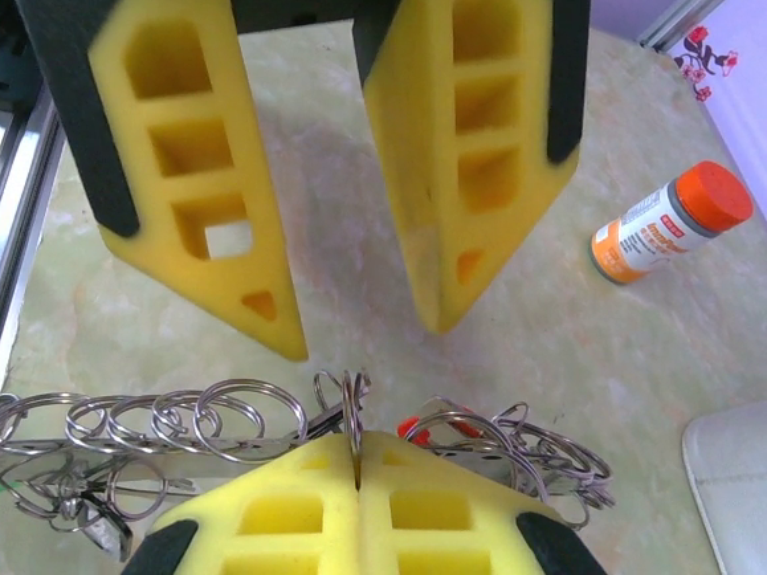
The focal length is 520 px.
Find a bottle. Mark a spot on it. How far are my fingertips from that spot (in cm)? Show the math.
Where the fingertips would meet: at (356, 460), depth: about 9.3 cm
Bottle: at (706, 200), depth: about 35.7 cm
Forward = object depth - fingertip depth = 35.7 - 9.3 = 26.4 cm
Right of the fingertips: about 25.0 cm
Down from the fingertips: about -7.7 cm
Straight-line distance = sqrt(forward^2 + right^2 + down^2) = sqrt(26.4^2 + 25.0^2 + (-7.7)^2) = 37.2 cm
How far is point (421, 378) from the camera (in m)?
0.329
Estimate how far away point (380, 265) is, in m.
0.359
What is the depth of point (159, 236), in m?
0.077
